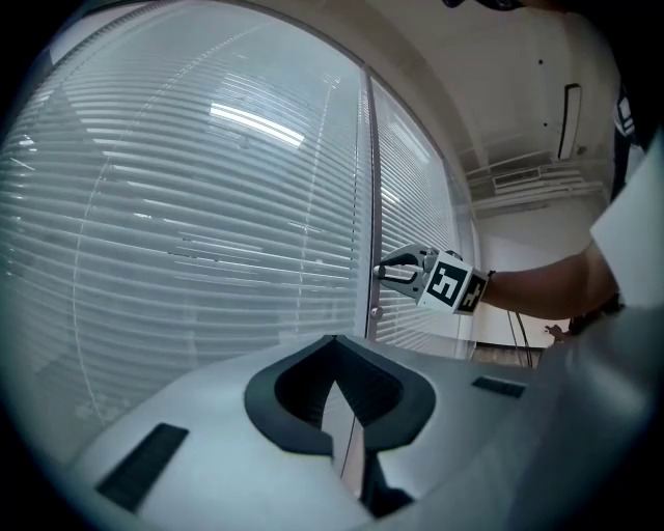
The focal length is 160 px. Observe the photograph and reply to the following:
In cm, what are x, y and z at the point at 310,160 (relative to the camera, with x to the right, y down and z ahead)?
(-4.5, -21.6, 29.0)

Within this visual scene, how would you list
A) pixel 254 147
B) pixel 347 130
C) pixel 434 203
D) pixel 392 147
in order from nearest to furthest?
pixel 254 147 → pixel 347 130 → pixel 392 147 → pixel 434 203

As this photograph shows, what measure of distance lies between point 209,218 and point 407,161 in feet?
2.41

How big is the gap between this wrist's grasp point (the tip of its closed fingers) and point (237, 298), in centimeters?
17.3

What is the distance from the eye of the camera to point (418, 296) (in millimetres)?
252

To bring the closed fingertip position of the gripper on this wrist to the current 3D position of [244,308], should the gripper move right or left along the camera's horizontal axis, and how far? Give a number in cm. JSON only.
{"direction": "left", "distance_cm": 13.7}

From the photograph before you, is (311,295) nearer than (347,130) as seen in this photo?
Yes

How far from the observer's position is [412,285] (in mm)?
265

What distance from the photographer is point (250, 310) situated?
21.3 centimetres

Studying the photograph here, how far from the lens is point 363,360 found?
0.237 feet

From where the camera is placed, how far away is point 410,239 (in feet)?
1.65

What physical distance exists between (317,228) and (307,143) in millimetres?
194

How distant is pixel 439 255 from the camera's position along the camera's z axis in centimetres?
21.2

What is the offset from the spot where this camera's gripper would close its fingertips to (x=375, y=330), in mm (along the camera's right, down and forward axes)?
(94, 106, 241)

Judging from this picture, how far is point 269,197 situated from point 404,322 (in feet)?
1.60

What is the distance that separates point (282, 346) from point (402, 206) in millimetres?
522

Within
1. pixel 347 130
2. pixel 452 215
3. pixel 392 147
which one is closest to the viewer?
pixel 347 130

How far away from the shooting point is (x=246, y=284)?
0.21 meters

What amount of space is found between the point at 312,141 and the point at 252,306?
1.159 ft

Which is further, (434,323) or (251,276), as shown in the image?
(434,323)

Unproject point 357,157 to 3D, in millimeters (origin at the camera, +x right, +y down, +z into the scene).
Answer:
(68, -290, 374)

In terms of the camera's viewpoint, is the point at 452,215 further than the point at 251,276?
Yes

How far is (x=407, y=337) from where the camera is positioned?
458mm

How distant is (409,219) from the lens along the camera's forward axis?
0.51 metres

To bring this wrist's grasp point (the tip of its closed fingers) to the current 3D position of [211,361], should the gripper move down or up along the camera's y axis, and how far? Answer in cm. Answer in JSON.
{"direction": "down", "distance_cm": 8.6}

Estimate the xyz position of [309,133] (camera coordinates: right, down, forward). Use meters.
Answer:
(-0.051, -0.293, 0.290)

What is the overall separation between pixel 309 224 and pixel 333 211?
0.221 feet
